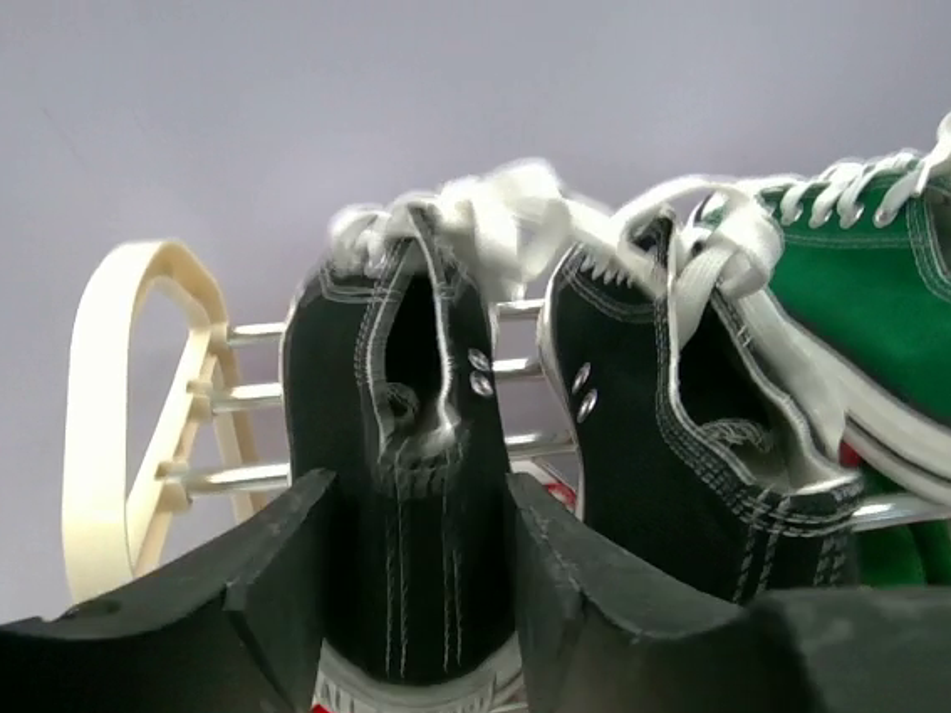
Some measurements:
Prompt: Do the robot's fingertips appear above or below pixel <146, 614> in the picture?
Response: above

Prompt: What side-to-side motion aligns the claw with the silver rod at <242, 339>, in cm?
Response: left 9.3 centimetres

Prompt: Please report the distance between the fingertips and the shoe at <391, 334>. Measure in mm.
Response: around 36 millimetres

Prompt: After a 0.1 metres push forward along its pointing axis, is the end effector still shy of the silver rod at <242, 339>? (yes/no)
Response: yes

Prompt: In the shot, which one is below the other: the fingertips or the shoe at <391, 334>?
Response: the fingertips

